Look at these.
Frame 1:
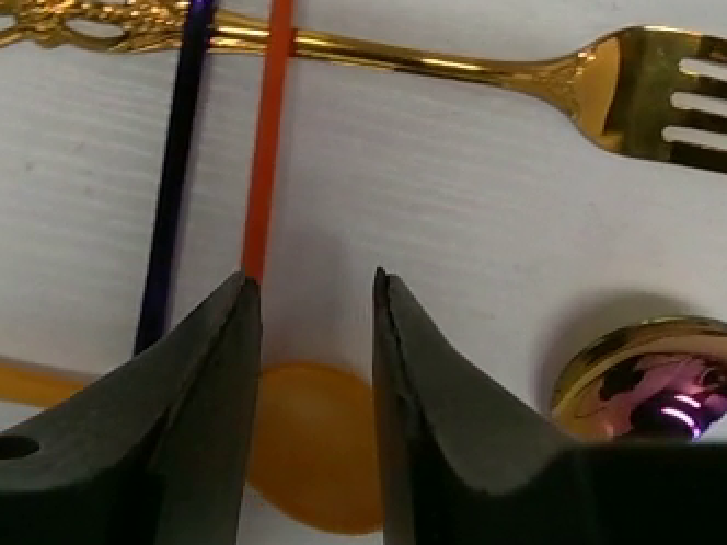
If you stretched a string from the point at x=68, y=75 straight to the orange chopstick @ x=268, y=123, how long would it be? 40 millimeters.
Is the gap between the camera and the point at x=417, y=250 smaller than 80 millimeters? No.
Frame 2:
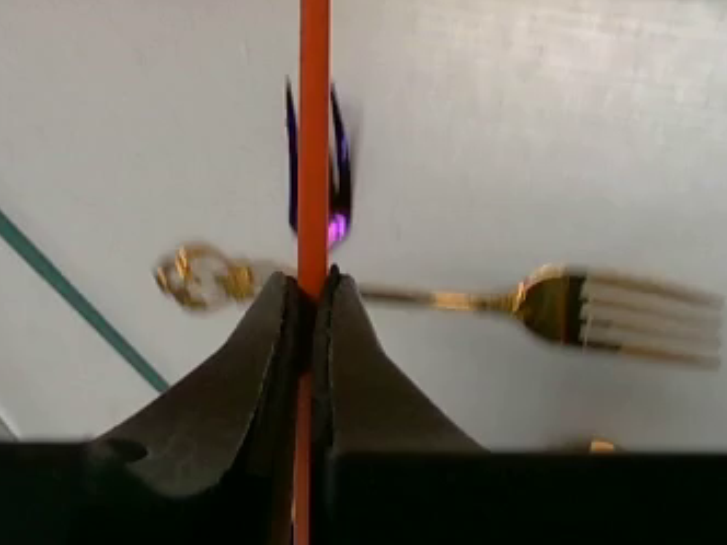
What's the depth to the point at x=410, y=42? 297 millimeters.
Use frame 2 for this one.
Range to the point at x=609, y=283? 285 millimeters.
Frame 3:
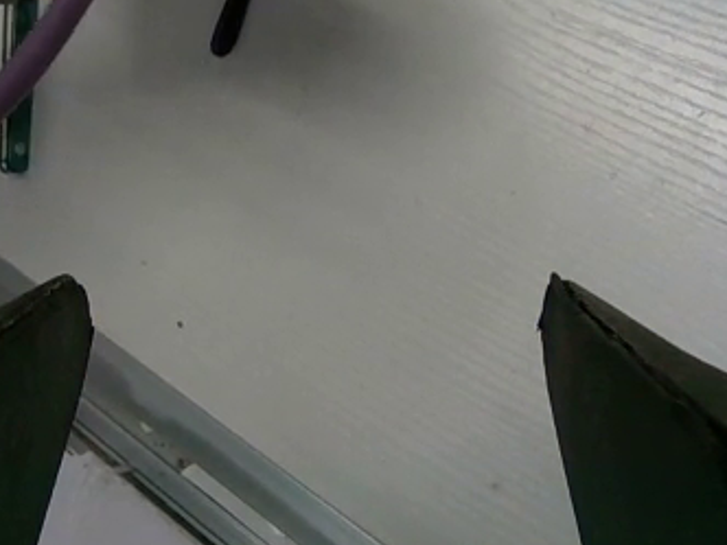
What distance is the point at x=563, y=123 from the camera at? 301 millimeters.
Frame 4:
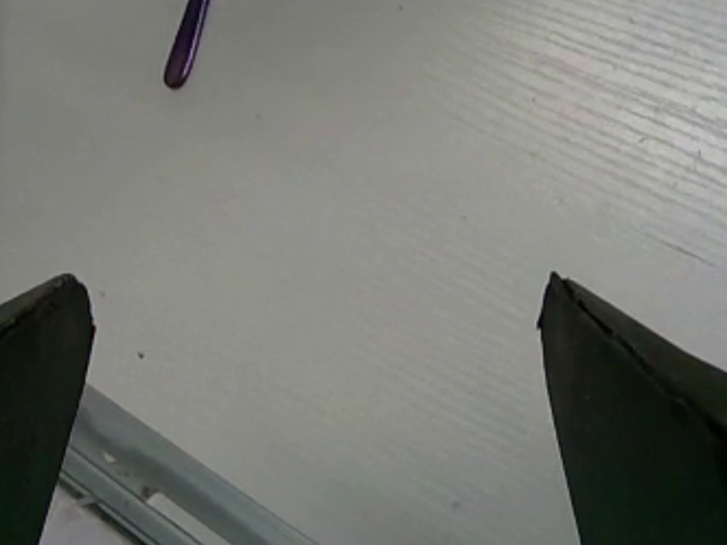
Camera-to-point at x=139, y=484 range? 363 millimeters.
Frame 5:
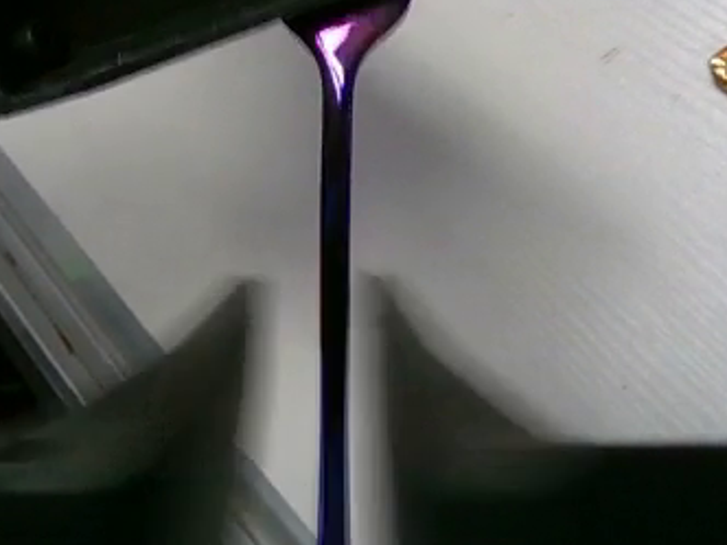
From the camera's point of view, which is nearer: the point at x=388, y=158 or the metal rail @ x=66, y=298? The point at x=388, y=158.
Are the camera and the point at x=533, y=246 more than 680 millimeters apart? No.
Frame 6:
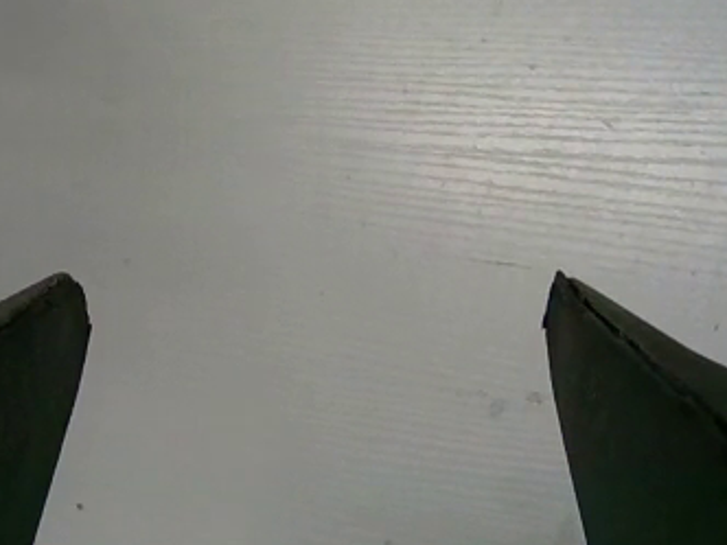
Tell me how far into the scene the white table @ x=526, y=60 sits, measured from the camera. 344 millimeters.
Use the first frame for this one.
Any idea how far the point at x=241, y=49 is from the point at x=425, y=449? 108 millimeters.
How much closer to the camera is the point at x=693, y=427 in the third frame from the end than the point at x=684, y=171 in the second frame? 189 millimeters.
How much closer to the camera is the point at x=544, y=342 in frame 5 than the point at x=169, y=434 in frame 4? 66 millimeters.
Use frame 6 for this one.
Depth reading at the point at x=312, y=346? 362 millimeters.
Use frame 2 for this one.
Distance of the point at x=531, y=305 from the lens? 294 millimeters.
